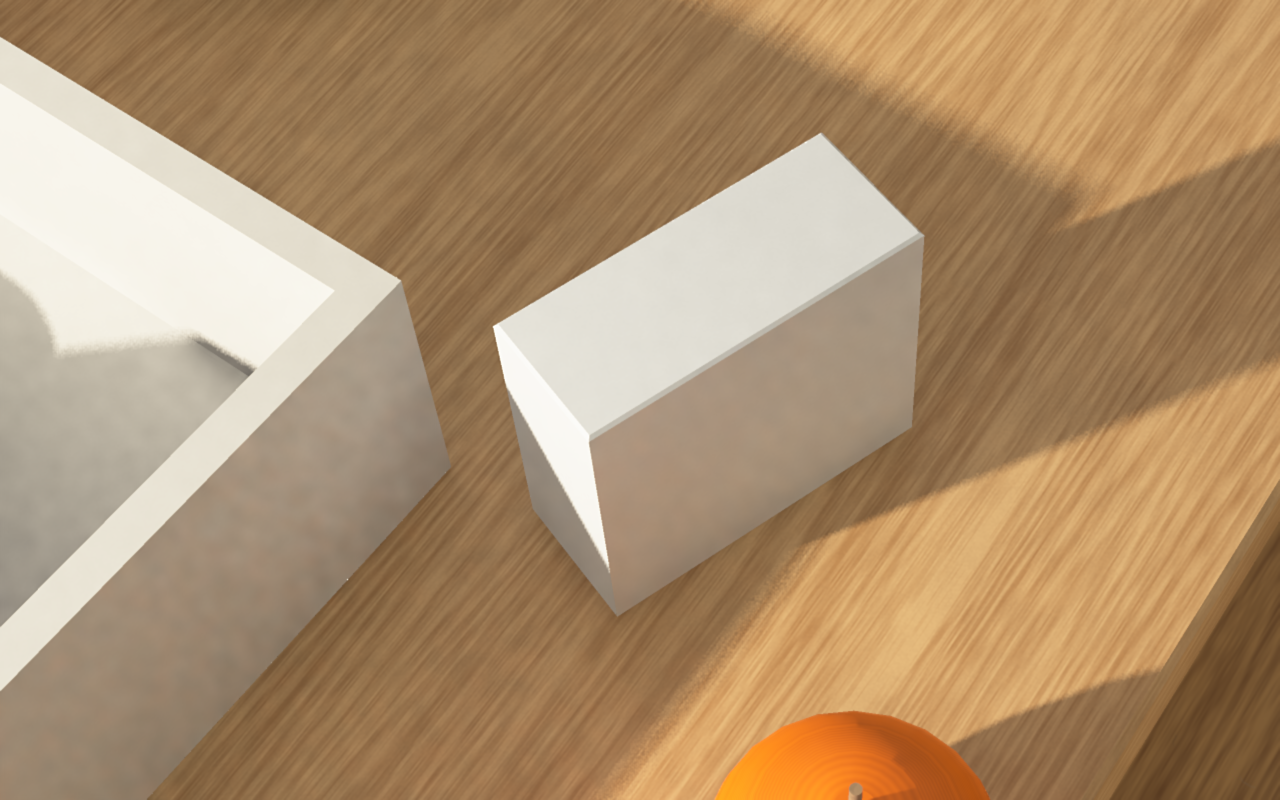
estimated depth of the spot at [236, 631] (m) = 0.48
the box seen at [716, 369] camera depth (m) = 0.44
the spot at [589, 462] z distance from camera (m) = 0.44
